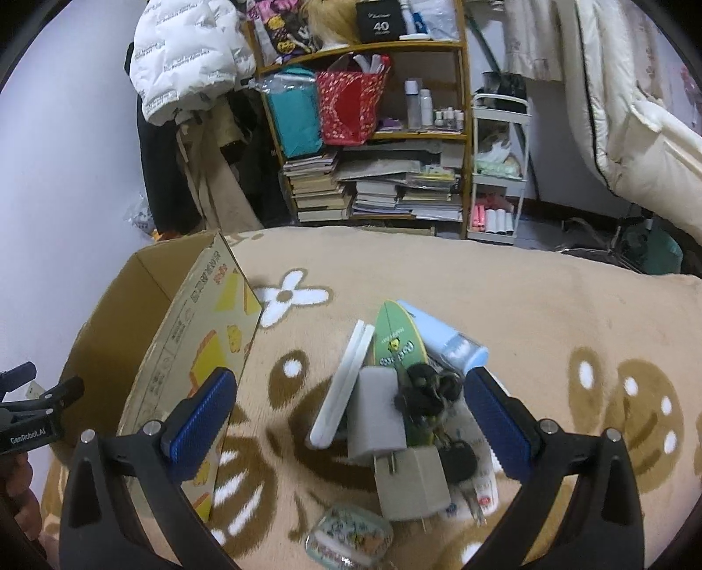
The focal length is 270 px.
Operator: Say which is nearer to the lens: the spot at pixel (215, 464) or the spot at pixel (212, 135).
Robot: The spot at pixel (215, 464) is closest.
Operator: Camera distance of the spot at pixel (460, 81)? Round it.
Robot: I'd say 0.71 m.
Operator: The spot at pixel (460, 81) and the spot at pixel (215, 464): distance? Round it.
Robot: Somewhere around 1.19 m.
Operator: So how far away from us is the spot at pixel (195, 207) in this picture? Round it.
Robot: The spot at pixel (195, 207) sits about 0.88 m away.
Operator: Quick one: depth of the spot at pixel (317, 247)? Round it.
Robot: Its depth is about 0.39 m.
Operator: Checking: how far is the spot at pixel (359, 293) from the spot at pixel (466, 446)? Round it.
Robot: I get 0.19 m.
Operator: What is the distance between the camera and the spot at pixel (359, 293)? Round it.
Robot: The camera is 0.30 m from the spot at pixel (359, 293).
Operator: depth from camera for the spot at pixel (466, 446)
Round it.
Robot: That's 0.15 m.
